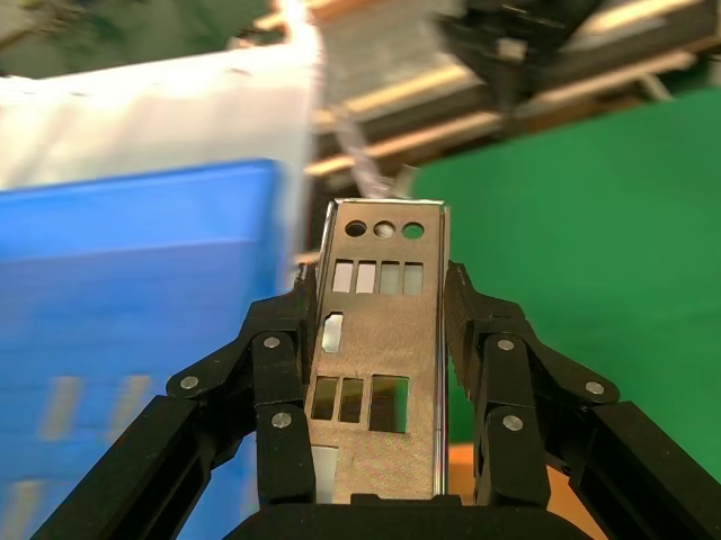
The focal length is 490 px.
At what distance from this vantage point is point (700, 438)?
0.430 m

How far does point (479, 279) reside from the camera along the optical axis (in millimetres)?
602

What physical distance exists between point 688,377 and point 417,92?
601 millimetres

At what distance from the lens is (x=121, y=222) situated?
382 mm

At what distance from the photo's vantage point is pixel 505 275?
594 mm

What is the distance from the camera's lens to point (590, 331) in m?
0.517

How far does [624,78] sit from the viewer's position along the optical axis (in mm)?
799

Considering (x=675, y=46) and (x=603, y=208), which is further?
(x=675, y=46)

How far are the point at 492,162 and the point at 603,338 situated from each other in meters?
0.314

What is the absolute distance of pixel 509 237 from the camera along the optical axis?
0.627 meters

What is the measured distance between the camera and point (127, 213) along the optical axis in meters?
0.373

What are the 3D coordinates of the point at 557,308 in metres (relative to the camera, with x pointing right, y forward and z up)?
(0.219, 0.545, -0.043)

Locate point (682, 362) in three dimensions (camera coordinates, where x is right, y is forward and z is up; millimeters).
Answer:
(311, 471, -90)

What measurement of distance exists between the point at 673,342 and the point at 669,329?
0.050 feet

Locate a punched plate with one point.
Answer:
(381, 349)

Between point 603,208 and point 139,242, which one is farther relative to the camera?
point 603,208

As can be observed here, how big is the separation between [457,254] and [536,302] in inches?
4.82
